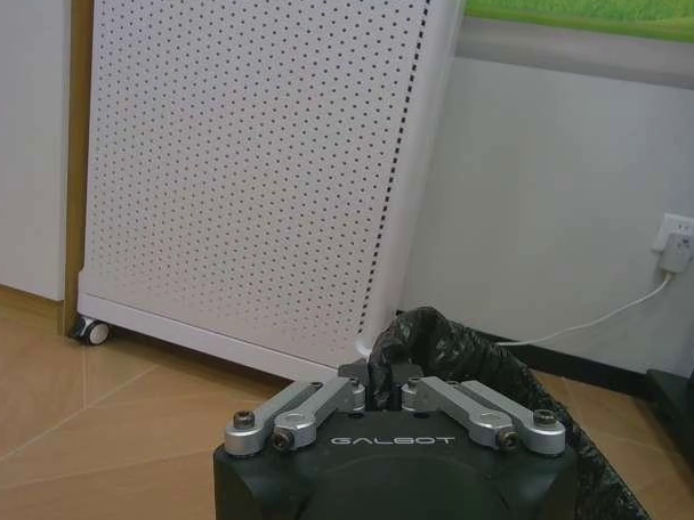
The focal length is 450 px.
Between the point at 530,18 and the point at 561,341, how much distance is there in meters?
0.744

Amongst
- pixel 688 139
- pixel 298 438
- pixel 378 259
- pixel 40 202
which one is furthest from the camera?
pixel 688 139

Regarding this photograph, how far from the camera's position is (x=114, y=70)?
2.384ft

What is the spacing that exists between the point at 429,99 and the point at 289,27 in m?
0.222

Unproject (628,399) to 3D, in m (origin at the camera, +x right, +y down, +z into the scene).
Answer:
(0.661, 0.329, 1.029)

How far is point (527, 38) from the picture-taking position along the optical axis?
0.985m

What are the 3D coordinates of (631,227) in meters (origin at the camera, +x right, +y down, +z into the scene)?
(0.641, -0.073, 0.995)

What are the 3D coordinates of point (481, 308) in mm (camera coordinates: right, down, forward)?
(337, 122, 1121)

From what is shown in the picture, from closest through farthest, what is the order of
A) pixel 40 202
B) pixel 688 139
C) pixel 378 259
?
pixel 378 259 < pixel 40 202 < pixel 688 139

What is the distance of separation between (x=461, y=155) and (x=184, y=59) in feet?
2.113

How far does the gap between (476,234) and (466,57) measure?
407mm

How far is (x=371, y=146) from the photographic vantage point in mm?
639

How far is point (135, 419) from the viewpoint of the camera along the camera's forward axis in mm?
670

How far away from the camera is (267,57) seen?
656mm

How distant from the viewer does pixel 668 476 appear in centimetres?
76.5

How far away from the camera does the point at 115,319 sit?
0.824 m

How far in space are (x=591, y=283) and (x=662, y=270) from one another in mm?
148

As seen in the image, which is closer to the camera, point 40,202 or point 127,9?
point 127,9

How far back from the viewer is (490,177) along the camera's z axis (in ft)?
3.476

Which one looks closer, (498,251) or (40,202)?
(40,202)

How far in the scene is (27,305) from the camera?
34.47 inches

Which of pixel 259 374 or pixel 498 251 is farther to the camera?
pixel 498 251

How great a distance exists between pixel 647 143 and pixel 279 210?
0.818 m
